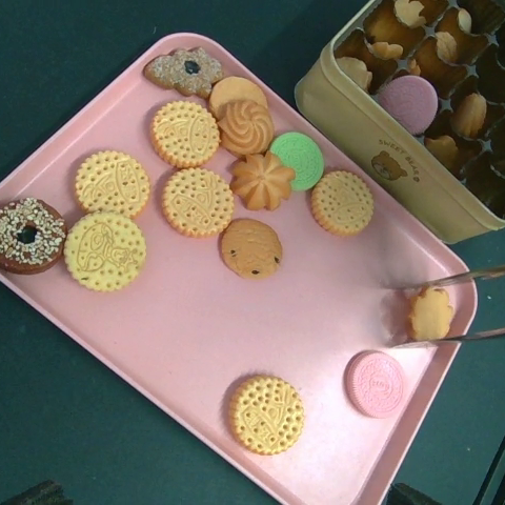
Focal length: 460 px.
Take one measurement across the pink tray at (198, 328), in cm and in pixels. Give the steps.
Actual span: about 21.9 cm
Opposite edges: (146, 395), (340, 152)
Apparent span = sqrt((340 - 146)^2 + (395 - 152)^2) = 311 px
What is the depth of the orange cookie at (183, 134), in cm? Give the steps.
Actual span: about 4.6 cm
Opposite edges: (152, 134), (219, 134)
Apparent span = 219 - 152 = 67 px
Depth = focal length * actual span / apparent span = 460 * 4.6 / 67 = 31.6 cm
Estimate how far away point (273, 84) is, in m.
0.35
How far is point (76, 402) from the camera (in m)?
0.26
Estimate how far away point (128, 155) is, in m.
0.30
